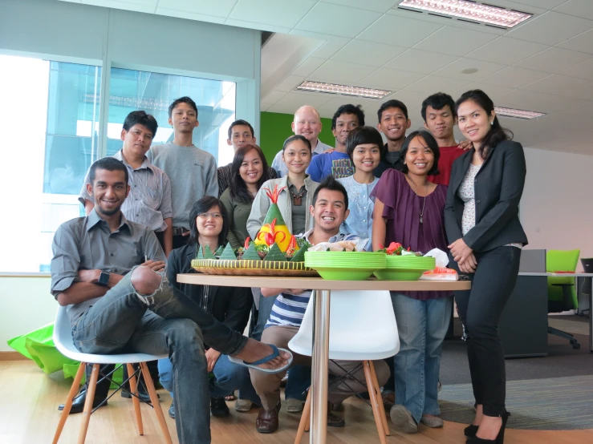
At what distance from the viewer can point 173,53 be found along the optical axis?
496cm

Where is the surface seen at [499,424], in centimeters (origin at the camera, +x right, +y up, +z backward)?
(80, -79, -209)

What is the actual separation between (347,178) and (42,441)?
1.83m

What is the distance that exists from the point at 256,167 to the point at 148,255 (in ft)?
2.87

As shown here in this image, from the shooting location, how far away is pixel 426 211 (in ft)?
8.00

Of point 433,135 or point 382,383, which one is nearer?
point 382,383

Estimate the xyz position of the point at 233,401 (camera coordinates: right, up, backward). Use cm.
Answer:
(-34, -97, -289)

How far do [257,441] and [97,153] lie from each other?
10.8ft

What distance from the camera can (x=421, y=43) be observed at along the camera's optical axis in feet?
17.8

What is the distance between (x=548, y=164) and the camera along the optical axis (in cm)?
1035

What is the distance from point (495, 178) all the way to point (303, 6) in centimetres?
307

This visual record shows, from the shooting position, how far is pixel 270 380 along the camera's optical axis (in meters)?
2.25

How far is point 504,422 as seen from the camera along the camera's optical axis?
6.95 feet

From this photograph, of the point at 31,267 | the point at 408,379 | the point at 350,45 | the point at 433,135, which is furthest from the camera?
the point at 350,45

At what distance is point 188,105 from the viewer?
3.37 metres

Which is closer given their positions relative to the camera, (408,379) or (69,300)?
(69,300)

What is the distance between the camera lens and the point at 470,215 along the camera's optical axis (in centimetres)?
227

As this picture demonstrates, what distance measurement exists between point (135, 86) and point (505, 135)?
368 cm

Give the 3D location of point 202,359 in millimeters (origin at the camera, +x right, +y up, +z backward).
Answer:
(-300, -440, -1710)

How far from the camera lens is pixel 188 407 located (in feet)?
5.36

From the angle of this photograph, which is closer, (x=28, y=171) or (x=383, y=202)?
(x=383, y=202)

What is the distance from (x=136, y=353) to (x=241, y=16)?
3784 mm

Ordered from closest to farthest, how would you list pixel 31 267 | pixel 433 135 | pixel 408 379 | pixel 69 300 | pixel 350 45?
1. pixel 69 300
2. pixel 408 379
3. pixel 433 135
4. pixel 31 267
5. pixel 350 45
